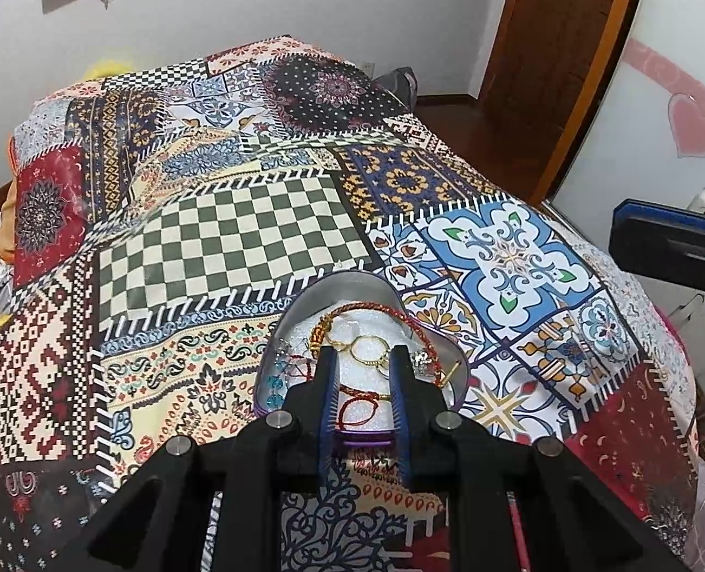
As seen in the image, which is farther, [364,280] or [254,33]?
[254,33]

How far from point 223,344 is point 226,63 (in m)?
0.664

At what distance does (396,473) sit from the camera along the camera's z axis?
141 millimetres

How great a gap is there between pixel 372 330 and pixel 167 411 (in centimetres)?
12.2

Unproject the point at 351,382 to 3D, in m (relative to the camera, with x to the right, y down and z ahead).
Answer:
(-0.001, 0.046, 0.154)

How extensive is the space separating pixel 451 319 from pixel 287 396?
0.476ft

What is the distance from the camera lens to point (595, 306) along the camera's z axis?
0.215 m

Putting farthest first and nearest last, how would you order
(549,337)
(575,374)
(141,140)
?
(141,140) > (549,337) > (575,374)

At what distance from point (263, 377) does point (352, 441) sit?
48 millimetres

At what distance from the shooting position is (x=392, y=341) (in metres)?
0.169

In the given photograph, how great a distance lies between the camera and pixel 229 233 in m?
0.231

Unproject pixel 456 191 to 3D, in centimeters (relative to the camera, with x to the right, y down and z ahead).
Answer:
(10.0, -9.0, 30.0)

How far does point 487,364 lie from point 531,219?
0.568 ft

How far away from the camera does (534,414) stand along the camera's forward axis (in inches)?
6.07

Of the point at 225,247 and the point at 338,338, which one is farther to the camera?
the point at 225,247

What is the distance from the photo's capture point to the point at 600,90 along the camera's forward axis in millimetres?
716

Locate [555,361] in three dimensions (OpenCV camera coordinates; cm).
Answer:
(12.4, 4.8, 17.4)

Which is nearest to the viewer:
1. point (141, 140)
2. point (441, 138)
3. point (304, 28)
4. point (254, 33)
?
point (141, 140)

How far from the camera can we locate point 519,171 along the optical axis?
1.524 meters

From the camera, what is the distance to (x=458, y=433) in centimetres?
7.3

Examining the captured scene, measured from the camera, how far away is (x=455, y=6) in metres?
1.277

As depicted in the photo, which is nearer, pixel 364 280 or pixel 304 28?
pixel 364 280

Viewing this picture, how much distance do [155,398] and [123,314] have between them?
0.062m
